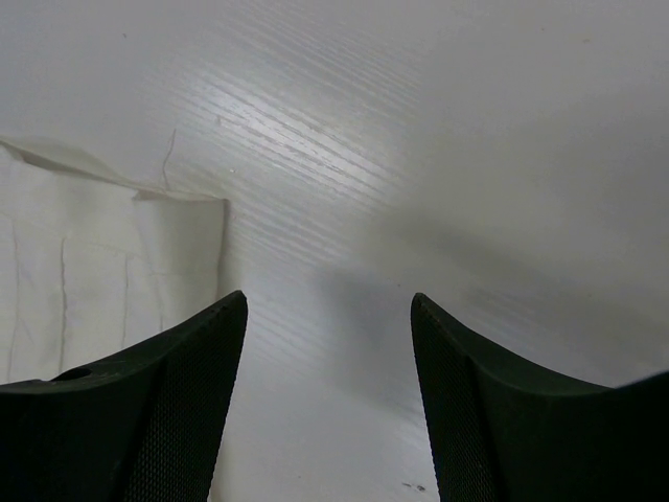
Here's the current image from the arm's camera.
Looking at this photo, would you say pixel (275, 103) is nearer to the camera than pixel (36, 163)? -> yes
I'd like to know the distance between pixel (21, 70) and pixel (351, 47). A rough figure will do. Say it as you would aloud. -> eighteen centimetres
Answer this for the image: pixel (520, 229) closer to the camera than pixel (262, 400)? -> yes
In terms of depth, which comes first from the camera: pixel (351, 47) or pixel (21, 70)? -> pixel (351, 47)
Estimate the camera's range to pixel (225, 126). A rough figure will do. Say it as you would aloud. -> nineteen centimetres
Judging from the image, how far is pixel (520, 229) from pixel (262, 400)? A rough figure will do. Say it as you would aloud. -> fifteen centimetres
